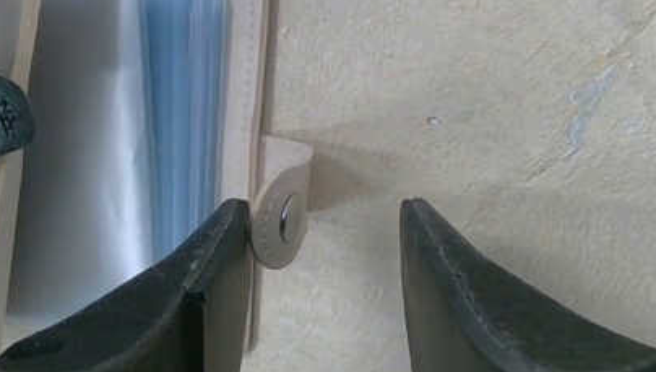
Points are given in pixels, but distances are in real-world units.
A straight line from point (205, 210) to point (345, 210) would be 36 mm long.
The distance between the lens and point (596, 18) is 158 mm.
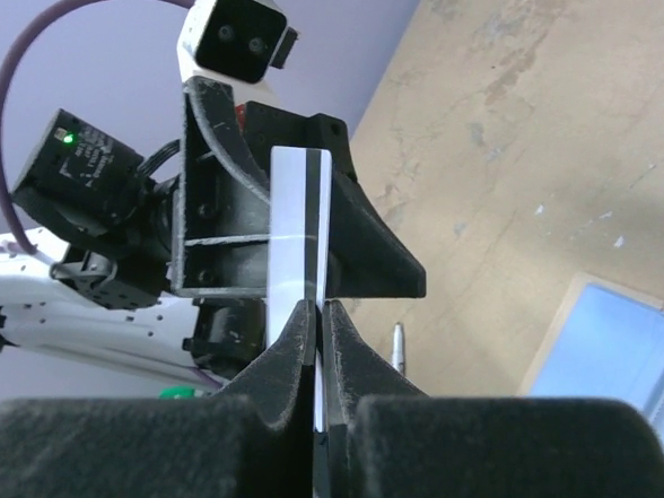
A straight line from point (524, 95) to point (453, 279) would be 164 mm long.
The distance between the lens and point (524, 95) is 410 mm.
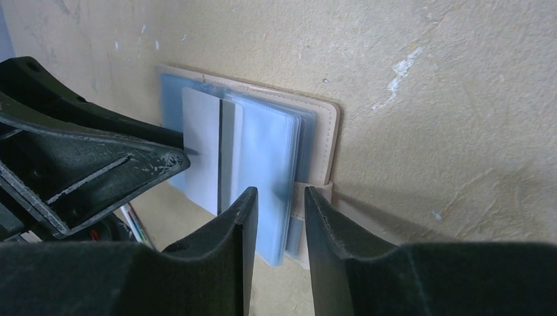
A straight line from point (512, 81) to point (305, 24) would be 89 mm long.
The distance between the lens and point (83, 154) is 164 mm.
